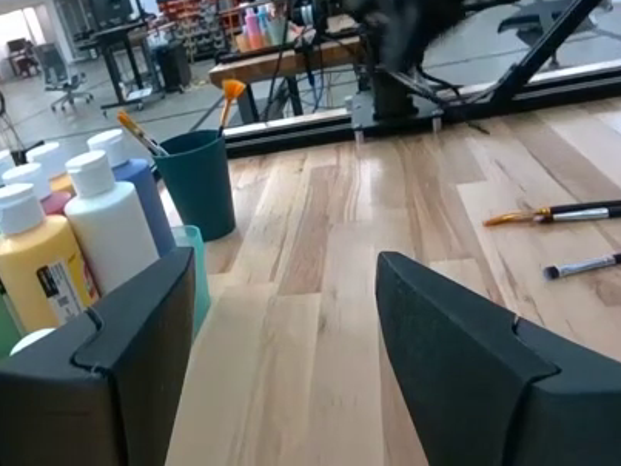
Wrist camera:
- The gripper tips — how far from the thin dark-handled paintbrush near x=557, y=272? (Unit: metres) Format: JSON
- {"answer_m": 0.290}
